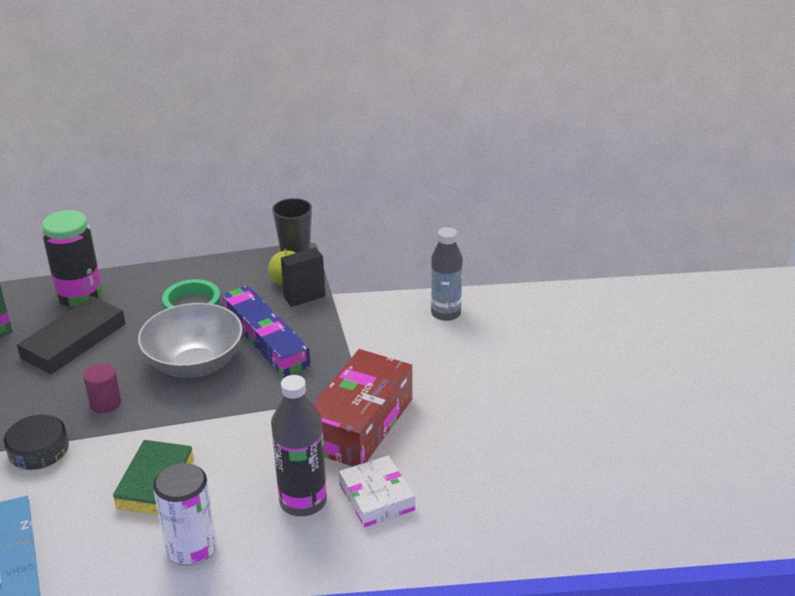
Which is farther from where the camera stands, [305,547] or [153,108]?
[153,108]

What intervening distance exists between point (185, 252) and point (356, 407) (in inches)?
32.17

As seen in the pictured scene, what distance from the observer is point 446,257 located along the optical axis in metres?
1.798

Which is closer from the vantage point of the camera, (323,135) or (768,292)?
(768,292)

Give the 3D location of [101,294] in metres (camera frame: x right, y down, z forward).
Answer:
(-0.502, -0.006, 1.923)

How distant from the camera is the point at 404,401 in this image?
1.672 metres

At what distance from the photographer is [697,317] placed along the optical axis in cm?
186.3

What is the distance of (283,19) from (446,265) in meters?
0.565

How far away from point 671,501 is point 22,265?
4.510 feet

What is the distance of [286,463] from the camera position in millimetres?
1461

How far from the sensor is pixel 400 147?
218.0 cm

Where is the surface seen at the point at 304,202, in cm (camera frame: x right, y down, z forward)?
(-16.2, -16.6, 197.7)

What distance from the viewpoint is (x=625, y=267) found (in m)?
2.391

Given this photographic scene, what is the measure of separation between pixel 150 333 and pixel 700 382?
33.59 inches

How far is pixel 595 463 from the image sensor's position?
1.588 m

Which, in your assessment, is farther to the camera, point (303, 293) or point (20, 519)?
point (303, 293)

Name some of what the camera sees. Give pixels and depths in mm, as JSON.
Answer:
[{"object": "cylinder", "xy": [102, 388], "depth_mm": 1657}, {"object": "box", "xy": [376, 491], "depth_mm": 1510}]

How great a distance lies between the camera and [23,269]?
2.264m
